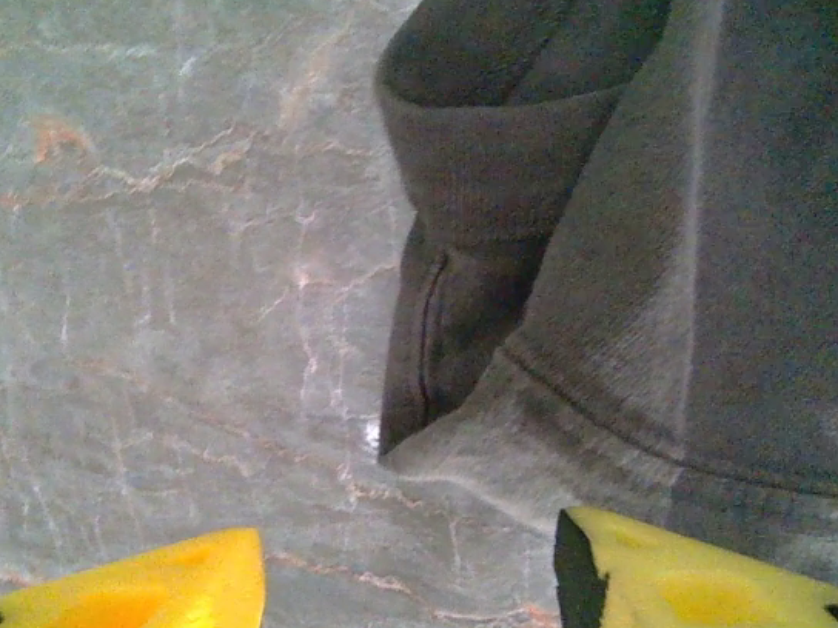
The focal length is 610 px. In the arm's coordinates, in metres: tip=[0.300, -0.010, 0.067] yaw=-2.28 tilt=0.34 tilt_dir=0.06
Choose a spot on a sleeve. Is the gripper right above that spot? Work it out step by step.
Sleeve: pixel (507, 177)
Going straight down, the gripper lands at: (441, 465)
Offset right in the picture ≈ 0.011 m
Offset up in the picture ≈ 0.055 m
Picture right, in the arm's axes = (cos(yaw), sin(yaw)) = (cos(-2.28), sin(-2.28)) = (-0.651, -0.759)
Picture up, in the arm's axes = (-sin(yaw), cos(yaw)) = (0.759, -0.651)
Move = offset right * picture right + offset up * picture up = 0.011 * (-0.651, -0.759) + 0.055 * (0.759, -0.651) = (0.035, -0.044) m
New position = tip + move = (0.300, -0.010) + (0.035, -0.044) = (0.335, -0.054) m
Length of the move = sqrt(0.035^2 + (-0.044)^2) = 0.056 m
Lined up (within 0.02 m)? 0.056 >= 0.02, so no
